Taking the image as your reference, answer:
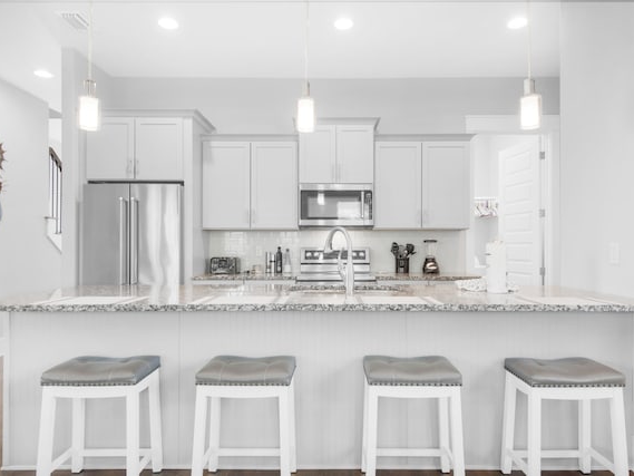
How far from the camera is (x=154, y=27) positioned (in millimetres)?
3538

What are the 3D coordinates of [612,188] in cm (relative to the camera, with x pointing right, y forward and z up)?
(160, 243, 27)

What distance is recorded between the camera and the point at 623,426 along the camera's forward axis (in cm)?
188

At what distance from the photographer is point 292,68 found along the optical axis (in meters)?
4.39

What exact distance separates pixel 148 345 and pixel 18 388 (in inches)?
27.5

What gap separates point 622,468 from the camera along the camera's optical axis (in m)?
1.88

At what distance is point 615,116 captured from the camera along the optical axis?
2391mm

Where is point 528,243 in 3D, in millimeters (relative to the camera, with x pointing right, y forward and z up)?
(2295, 4873, -60)

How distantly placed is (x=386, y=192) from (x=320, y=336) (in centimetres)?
237

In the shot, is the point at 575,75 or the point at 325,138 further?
the point at 325,138

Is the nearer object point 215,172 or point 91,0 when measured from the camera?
point 91,0

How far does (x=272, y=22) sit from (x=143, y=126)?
1567 millimetres

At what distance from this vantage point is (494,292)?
2429mm

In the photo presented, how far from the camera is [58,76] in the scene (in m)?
4.66

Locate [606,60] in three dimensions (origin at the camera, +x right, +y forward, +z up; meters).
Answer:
(1.59, 2.45, 0.97)

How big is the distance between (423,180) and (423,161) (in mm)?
182

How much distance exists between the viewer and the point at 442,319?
2310 mm

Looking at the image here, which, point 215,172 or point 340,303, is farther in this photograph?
point 215,172

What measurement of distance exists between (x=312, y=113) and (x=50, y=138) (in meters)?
6.04

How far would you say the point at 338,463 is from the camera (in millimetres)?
2318

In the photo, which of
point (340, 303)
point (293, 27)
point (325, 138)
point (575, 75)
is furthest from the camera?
point (325, 138)

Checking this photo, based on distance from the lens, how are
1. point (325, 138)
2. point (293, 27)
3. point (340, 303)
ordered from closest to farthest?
point (340, 303) < point (293, 27) < point (325, 138)

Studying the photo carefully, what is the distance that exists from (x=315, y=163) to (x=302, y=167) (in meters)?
0.13
